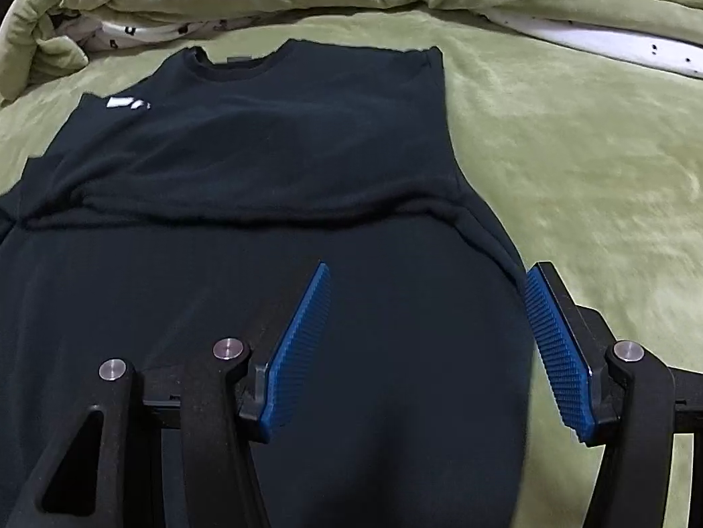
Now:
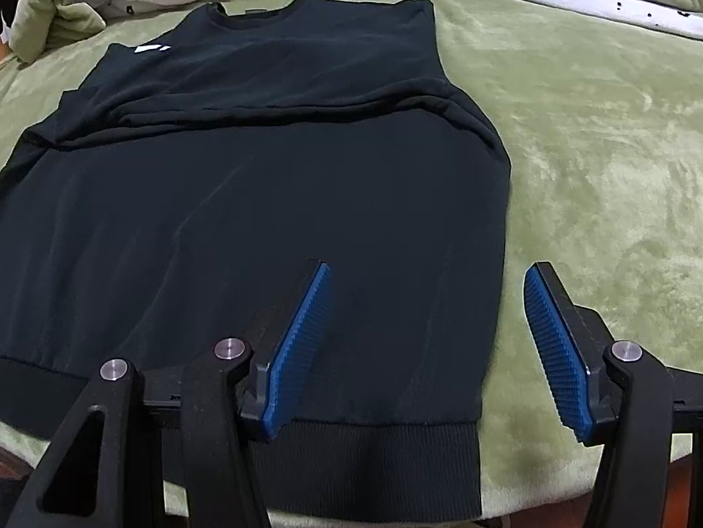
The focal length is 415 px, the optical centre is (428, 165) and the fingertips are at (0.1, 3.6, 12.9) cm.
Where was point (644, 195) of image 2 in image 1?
[692, 332]
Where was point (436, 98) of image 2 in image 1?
[445, 204]
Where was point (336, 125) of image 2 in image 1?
[325, 233]
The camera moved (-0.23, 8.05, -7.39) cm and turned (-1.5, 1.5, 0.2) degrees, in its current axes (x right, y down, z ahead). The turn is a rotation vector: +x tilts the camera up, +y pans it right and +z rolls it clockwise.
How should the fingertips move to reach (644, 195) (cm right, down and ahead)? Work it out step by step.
Same point in image 1: (692, 332)
Lens distortion: too large to triangulate
Depth ≈ 30.3 cm
Right of the camera ≈ 17.4 cm
Down from the camera ≈ 2.4 cm
Offset = (right, down, depth) - fingertips = (17.4, 2.4, 30.3) - (0.1, 3.6, 12.9) = (17.3, -1.2, 17.4) cm
If I closed now, would that point be between the fingertips? no
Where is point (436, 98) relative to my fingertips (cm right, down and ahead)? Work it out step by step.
Same point in image 1: (445, 204)
Lens distortion: small
With the camera's turn undone = (445, 204) rotated by (1.5, -1.5, -0.2) degrees = (434, 193)
Parallax in y = 193 - 98 = 95 px
Pixels from centre = 193 - 165 = 28 px
Depth = (focal length × move down - pixels from centre × move ahead) / parallax = (415 × 8.05 - 28 × (-7.39)) / 95 = (3340.75 - (-206.92)) / 95 = 3547.67 / 95 = 37.3 cm
Right of the camera = (x - centre x) × depth / focal length = (436 - 428) × 37.3 / 415 = 0.7 cm
Down from the camera = (y - centre y) × depth / focal length = (98 - 165) × 37.3 / 415 = -6.0 cm
Offset = (right, down, depth) - fingertips = (0.7, -6.0, 37.3) - (0.1, 3.6, 12.9) = (0.6, -9.6, 24.4) cm
If I closed now, would that point be between the fingertips? no
